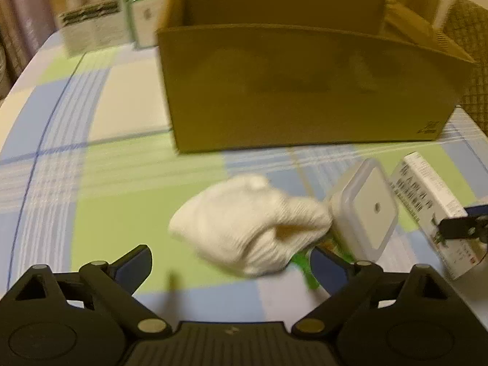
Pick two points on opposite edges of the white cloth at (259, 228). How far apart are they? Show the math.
True size ≈ 9.1 cm
Endpoints: (191, 198), (302, 248)
Apparent size = √((302 − 191)² + (248 − 198)²) = 122 px
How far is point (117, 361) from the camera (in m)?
0.04
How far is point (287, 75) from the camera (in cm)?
19.6
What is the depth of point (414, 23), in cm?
26.8
